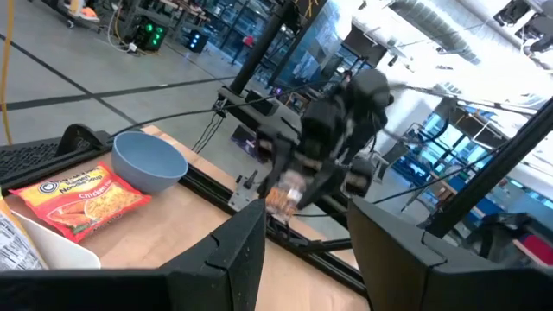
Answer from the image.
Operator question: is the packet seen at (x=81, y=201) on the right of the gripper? no
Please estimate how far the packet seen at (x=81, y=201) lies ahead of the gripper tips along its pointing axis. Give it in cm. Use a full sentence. Counting only the direction the gripper points, the packet seen at (x=81, y=201) is ahead of the jaw tips by 27.4 cm.
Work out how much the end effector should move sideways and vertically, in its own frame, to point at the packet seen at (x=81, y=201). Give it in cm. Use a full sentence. It's 30.9 cm to the left and 14.9 cm down in the gripper's frame.
